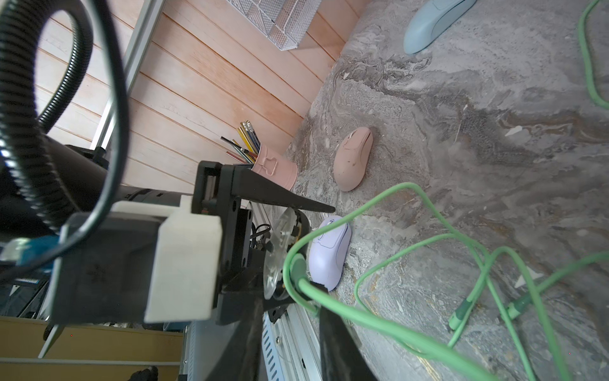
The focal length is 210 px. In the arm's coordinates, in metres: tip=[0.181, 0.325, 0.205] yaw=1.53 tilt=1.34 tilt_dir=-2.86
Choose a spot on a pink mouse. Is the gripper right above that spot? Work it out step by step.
Pink mouse: at (353, 159)
Spot straight below the gripper: (473, 348)
Offset right in the image ≈ -0.046 m
Offset up in the image ≈ 0.237 m
Image right, in the arm's axes = (cos(yaw), sin(yaw)) = (cos(1.53), sin(1.53)) = (0.041, 0.999)
Image up, in the arm's axes = (-sin(yaw), cos(yaw)) = (-0.999, 0.041)
Move = offset right × image right + offset up × image up = -0.046 × (0.041, 0.999) + 0.237 × (-0.999, 0.041) = (-0.239, -0.036) m
Goal = tip + move = (0.181, 0.325) + (-0.239, -0.036) = (-0.058, 0.289) m
Length of the move = √((-0.239)² + (-0.036)²) = 0.242 m
Lined up (within 0.02 m)? 0.242 ≥ 0.02, so no
